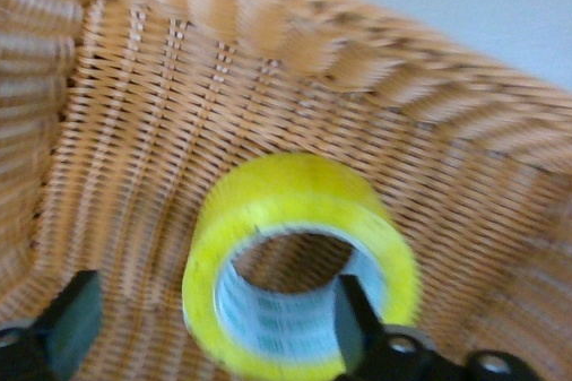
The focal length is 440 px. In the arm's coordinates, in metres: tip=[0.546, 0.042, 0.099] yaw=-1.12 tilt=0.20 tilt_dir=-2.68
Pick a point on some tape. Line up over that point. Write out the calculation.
Tape: pixel (273, 339)
Spot straight below the gripper: (222, 247)
Offset right in the image ≈ 0.025 m
Offset up in the image ≈ -0.066 m
Image right, in the arm's axes = (cos(yaw), sin(yaw)) = (cos(-1.12), sin(-1.12)) = (0.436, -0.900)
Image up, in the arm's axes = (-sin(yaw), cos(yaw)) = (0.900, 0.436)
Move = offset right × image right + offset up × image up = 0.025 × (0.436, -0.900) + (-0.066) × (0.900, 0.436) = (-0.049, -0.051) m
Goal = tip + move = (0.546, 0.042) + (-0.049, -0.051) = (0.497, -0.009) m
Distance to move = √((-0.049)² + (-0.051)²) = 0.071 m
Lined up to begin with (within 0.02 m)? 0.071 ≥ 0.02, so no
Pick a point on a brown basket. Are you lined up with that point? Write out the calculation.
Brown basket: pixel (127, 57)
Spot straight below the gripper: (222, 247)
Offset right in the image ≈ -0.048 m
Offset up in the image ≈ 0.083 m
Image right, in the arm's axes = (cos(yaw), sin(yaw)) = (cos(-1.12), sin(-1.12)) = (0.436, -0.900)
Image up, in the arm's axes = (-sin(yaw), cos(yaw)) = (0.900, 0.436)
Move = offset right × image right + offset up × image up = -0.048 × (0.436, -0.900) + 0.083 × (0.900, 0.436) = (0.054, 0.079) m
Goal = tip + move = (0.546, 0.042) + (0.054, 0.079) = (0.600, 0.121) m
Distance to move = √(0.054² + 0.079²) = 0.096 m
Lined up (within 0.02 m)? 0.096 ≥ 0.02, so no
